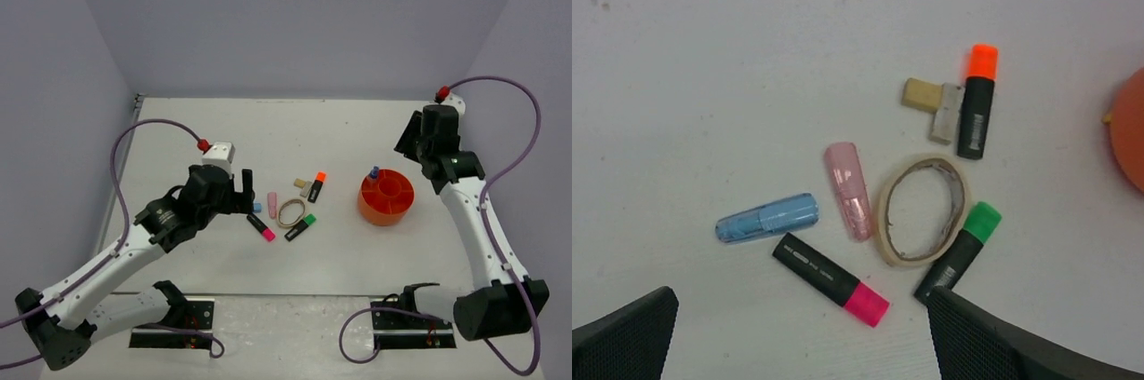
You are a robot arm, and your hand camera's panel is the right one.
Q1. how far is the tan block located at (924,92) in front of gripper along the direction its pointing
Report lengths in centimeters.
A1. 27.2

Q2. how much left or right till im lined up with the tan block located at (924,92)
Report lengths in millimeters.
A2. right 103

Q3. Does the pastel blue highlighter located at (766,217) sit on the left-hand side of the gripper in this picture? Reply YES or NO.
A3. YES

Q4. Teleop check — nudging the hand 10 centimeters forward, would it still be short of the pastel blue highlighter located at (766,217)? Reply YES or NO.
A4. YES

